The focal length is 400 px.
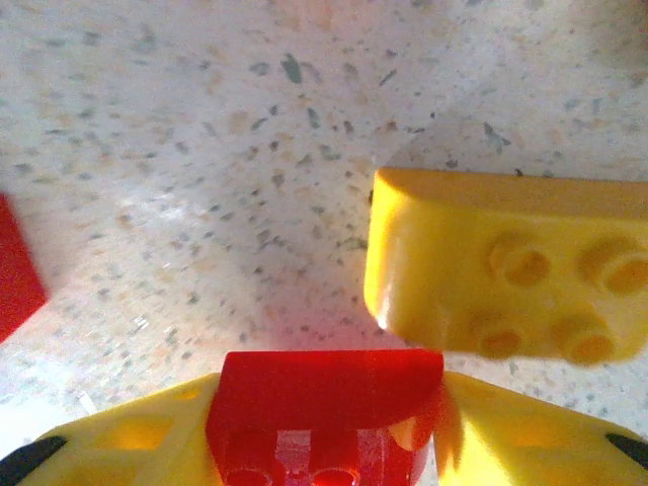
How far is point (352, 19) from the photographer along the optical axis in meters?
0.067

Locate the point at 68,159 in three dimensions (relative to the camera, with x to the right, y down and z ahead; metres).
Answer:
(-0.055, -0.019, 0.084)

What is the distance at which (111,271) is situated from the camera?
9.9cm

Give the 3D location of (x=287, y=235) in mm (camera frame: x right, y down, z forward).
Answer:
(-9, -3, 90)

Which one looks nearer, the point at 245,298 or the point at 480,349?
the point at 480,349

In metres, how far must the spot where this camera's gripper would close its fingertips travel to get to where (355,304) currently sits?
0.022

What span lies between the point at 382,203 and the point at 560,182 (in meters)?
0.035

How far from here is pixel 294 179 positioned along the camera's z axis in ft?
0.272

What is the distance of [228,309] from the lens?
10.2cm

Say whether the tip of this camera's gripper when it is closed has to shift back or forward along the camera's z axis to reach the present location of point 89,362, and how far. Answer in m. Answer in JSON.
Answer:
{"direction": "forward", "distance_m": 0.024}

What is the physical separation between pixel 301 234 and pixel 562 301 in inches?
2.08

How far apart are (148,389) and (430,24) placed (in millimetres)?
122

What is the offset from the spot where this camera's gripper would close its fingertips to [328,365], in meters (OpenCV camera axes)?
(-0.001, -0.010, -0.009)

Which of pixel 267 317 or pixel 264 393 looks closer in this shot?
pixel 264 393

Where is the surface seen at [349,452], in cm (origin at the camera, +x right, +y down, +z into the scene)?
(0.5, 4.0, 7.6)

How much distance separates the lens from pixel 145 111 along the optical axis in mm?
78

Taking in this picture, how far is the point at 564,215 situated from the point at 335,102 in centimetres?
4.4

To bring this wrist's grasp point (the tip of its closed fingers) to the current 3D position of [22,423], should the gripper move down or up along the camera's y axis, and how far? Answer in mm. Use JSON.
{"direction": "down", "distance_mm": 26}

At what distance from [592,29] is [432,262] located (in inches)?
1.85

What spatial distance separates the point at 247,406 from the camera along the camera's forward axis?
7.9 centimetres

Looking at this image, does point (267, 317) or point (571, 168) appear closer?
point (571, 168)

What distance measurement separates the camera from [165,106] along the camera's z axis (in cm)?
7.7

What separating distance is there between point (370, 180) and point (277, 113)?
0.023m

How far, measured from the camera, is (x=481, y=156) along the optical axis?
0.078m

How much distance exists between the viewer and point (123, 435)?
2.74 inches
